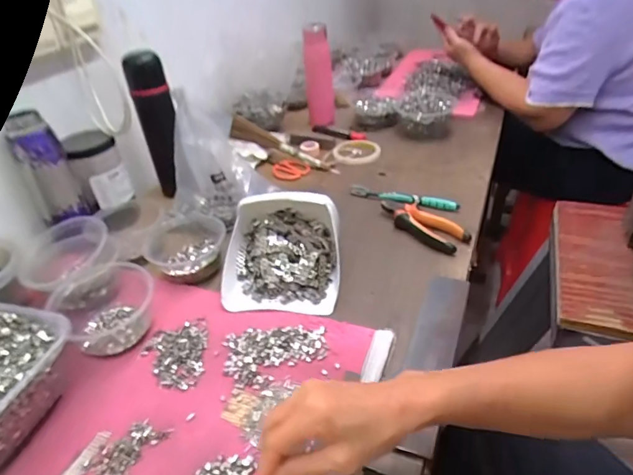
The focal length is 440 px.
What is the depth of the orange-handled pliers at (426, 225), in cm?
69.1
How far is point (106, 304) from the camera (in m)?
0.512
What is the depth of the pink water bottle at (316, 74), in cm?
106.2
